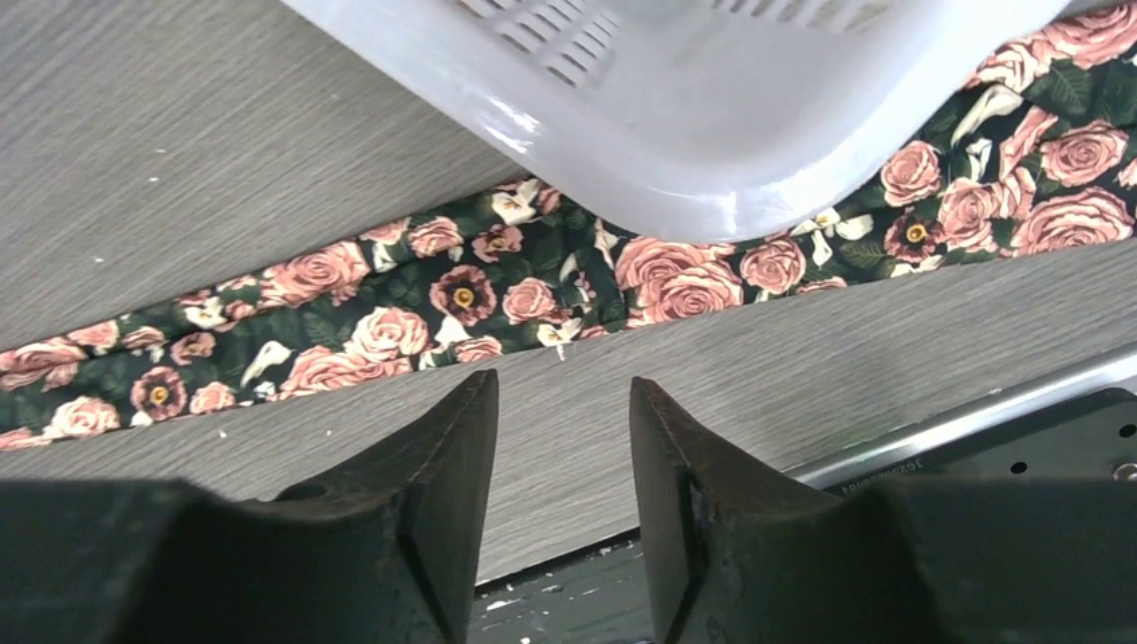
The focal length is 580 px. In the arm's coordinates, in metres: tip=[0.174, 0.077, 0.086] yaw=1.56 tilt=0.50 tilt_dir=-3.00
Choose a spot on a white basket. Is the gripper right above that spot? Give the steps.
White basket: at (708, 114)
Spot straight below the gripper: (579, 299)
Error right in the picture ≈ 0.030 m
Error up in the picture ≈ 0.067 m
Picture right, in the arm's axes = (cos(yaw), sin(yaw)) = (cos(1.56), sin(1.56)) = (0.011, 1.000)
Picture up, in the arm's axes = (-sin(yaw), cos(yaw)) = (-1.000, 0.011)
Move = error right · picture right + error up · picture up = 0.030 · (0.011, 1.000) + 0.067 · (-1.000, 0.011) = (-0.067, 0.031) m
Target = tip + move = (0.174, 0.077) + (-0.067, 0.031) = (0.107, 0.108) m
Length of the move = √((-0.067)² + 0.031²) = 0.074 m
Lined up (within 0.02 m)? 0.074 ≥ 0.02, so no
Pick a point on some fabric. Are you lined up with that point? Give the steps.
Fabric: at (495, 275)
Spot straight below the gripper: (579, 299)
Error right in the picture ≈ -0.030 m
Error up in the picture ≈ 0.008 m
Picture right, in the arm's axes = (cos(yaw), sin(yaw)) = (cos(1.56), sin(1.56)) = (0.011, 1.000)
Picture up, in the arm's axes = (-sin(yaw), cos(yaw)) = (-1.000, 0.011)
Move = error right · picture right + error up · picture up = -0.030 · (0.011, 1.000) + 0.008 · (-1.000, 0.011) = (-0.008, -0.030) m
Target = tip + move = (0.174, 0.077) + (-0.008, -0.030) = (0.166, 0.047) m
Length of the move = √((-0.008)² + (-0.030)²) = 0.031 m
Lined up (within 0.02 m)? 0.031 ≥ 0.02, so no
